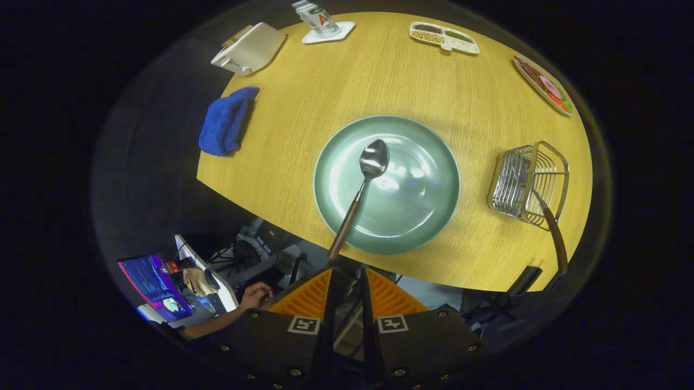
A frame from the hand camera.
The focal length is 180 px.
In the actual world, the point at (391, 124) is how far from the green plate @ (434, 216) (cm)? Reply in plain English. 16.1 centimetres
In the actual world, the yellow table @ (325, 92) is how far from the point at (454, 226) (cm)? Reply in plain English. 34.5 centimetres
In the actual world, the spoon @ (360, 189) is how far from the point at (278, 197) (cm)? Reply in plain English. 16.8 centimetres
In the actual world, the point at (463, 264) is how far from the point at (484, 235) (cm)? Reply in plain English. 6.3 centimetres
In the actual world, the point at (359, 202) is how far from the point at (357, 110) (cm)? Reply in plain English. 17.5 centimetres
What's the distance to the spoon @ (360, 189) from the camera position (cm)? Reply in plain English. The spoon @ (360, 189) sits about 25.1 centimetres away.
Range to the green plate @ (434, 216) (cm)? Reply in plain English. I'd say 22.7 centimetres.
